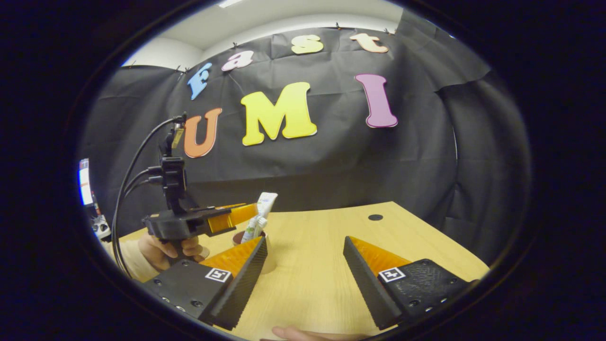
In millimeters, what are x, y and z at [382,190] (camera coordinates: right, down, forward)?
(314, 70, 560)

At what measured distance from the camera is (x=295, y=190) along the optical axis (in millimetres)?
609

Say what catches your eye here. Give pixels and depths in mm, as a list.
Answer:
- cup (270, 260): 252 mm
- toothpaste (264, 208): 275 mm
- bare counter (322, 283): 204 mm

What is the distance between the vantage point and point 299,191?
0.61m

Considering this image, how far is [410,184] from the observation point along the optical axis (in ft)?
1.71

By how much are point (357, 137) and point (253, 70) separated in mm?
732

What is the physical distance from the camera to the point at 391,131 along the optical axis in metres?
0.51

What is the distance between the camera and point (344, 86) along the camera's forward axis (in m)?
0.55

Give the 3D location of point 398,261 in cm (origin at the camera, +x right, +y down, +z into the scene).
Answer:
(6.9, 7.2, 7.8)

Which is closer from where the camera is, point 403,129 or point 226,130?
point 403,129

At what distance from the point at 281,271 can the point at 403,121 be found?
27.59 inches

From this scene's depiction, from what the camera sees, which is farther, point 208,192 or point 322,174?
point 208,192

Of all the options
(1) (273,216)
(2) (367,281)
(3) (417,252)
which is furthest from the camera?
(1) (273,216)

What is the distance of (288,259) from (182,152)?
932 millimetres

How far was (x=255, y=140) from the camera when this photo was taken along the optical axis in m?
0.64

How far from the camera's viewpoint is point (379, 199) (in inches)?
22.33

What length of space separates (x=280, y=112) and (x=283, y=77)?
0.795 feet

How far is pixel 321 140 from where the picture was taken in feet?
1.90
